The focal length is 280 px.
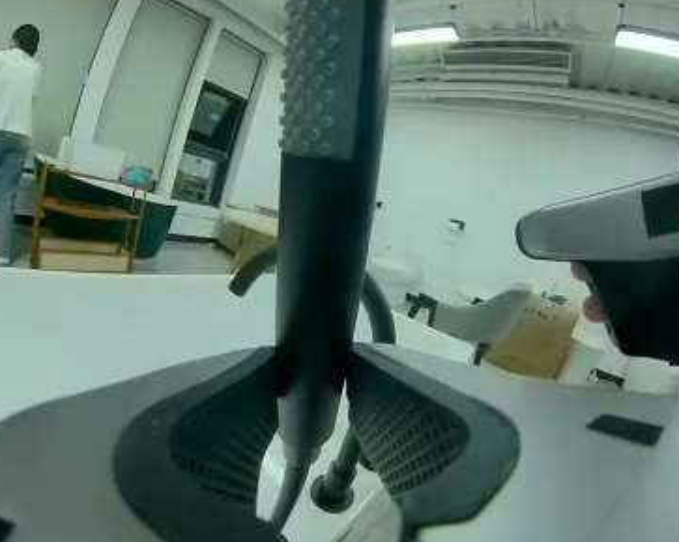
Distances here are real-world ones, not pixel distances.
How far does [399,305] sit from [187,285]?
2.60 metres

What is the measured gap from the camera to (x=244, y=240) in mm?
2670

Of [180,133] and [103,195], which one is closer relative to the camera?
[103,195]

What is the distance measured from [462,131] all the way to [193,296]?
3174 millimetres

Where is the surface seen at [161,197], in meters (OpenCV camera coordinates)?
(-1.732, -0.676, 2.365)

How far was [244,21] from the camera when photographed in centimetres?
219.5

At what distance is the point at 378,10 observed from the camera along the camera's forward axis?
0.193ft

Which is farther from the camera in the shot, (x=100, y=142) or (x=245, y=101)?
(x=245, y=101)

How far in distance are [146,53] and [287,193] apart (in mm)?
3102

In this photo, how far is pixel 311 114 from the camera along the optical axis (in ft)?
0.22

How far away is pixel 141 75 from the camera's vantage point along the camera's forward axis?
1.81 metres

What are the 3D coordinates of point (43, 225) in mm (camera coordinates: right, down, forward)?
(-2171, -233, 1428)

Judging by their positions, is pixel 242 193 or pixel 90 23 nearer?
pixel 90 23

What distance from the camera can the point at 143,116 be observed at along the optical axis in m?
2.01

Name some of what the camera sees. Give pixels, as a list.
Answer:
- holder (332, 499)

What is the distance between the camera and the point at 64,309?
0.48 metres

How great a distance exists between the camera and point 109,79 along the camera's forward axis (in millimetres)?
1549

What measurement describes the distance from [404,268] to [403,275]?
0.269 ft
